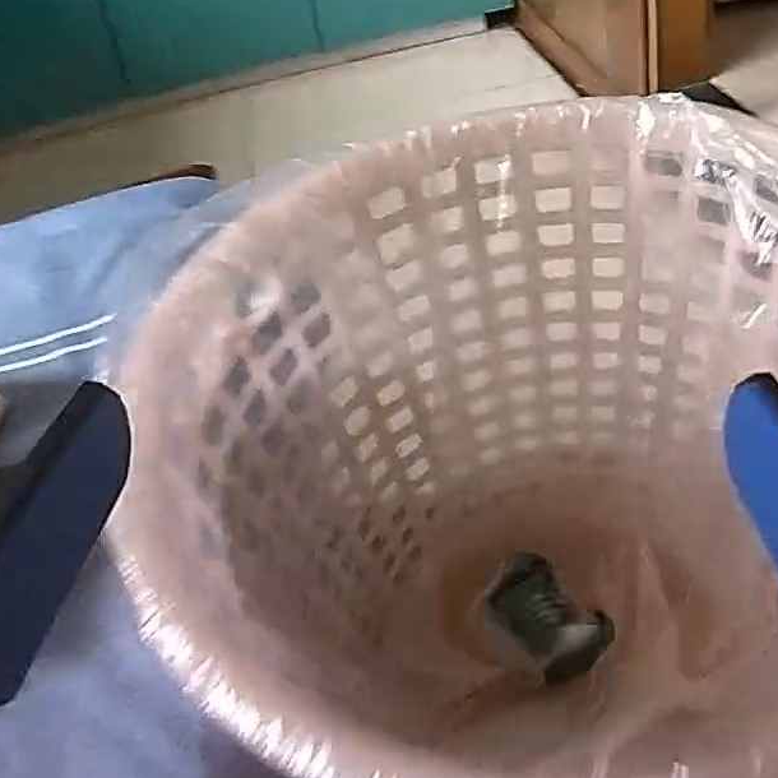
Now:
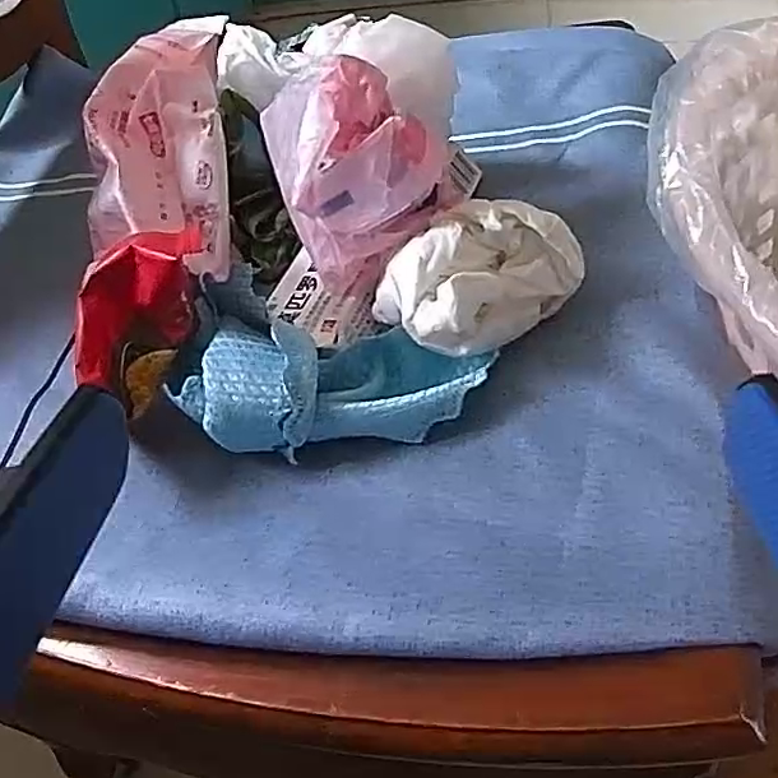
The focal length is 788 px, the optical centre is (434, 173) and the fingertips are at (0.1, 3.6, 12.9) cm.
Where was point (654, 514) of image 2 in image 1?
out of view
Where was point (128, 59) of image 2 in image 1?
out of view
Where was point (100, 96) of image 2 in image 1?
out of view
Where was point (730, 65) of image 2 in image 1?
[217, 247]
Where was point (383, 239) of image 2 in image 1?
out of view
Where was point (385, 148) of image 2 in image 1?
out of view
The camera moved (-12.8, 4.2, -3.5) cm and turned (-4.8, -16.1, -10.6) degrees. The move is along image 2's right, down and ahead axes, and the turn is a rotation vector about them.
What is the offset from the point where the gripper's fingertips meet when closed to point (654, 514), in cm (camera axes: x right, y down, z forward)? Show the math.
Same point in image 1: out of view, so can't triangulate
Depth by eye ~ 20.6 cm
Right of the camera ~ 6.4 cm
Down from the camera ~ 9.9 cm
Offset = (right, down, depth) - fingertips = (6.4, 9.9, 20.6) - (0.1, 3.6, 12.9) = (6.3, 6.3, 7.7) cm
Between the fingers? no
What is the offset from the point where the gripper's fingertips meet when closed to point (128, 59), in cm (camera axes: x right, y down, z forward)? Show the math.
Same point in image 1: out of view, so can't triangulate
Depth by eye ~ 31.9 cm
Right of the camera ~ -13.2 cm
Down from the camera ~ -4.9 cm
Offset = (right, down, depth) - fingertips = (-13.2, -4.9, 31.9) - (0.1, 3.6, 12.9) = (-13.3, -8.5, 19.0) cm
Between the fingers? no
